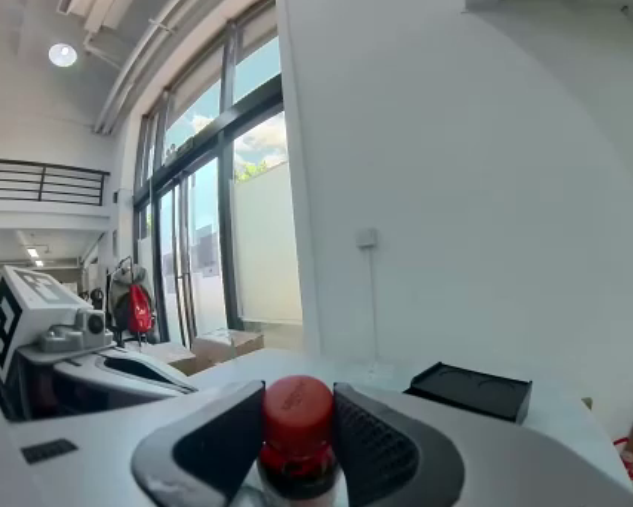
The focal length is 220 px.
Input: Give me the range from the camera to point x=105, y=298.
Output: 2.4 m
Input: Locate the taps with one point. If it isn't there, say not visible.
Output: not visible
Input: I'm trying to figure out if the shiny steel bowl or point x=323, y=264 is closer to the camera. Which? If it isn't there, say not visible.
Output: not visible
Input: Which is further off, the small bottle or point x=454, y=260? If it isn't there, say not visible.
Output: point x=454, y=260
